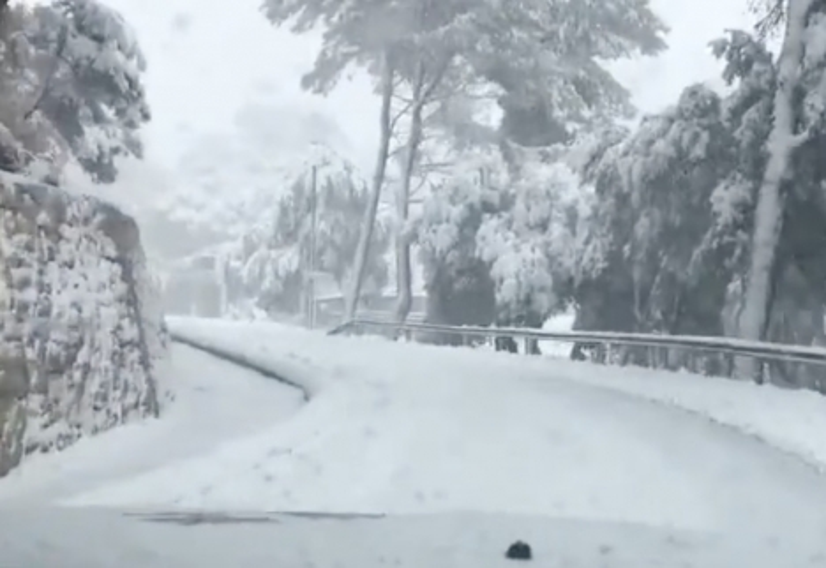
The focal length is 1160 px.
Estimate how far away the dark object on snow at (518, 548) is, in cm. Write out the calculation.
Edge pixels: (505, 553), (531, 553)
Physical size: about 17.0 cm
Size in pixels = 531 - 505 = 26 px
Depth = focal length * physical size / size in pixels = 1160 * 17.0 / 26 = 758.5 cm
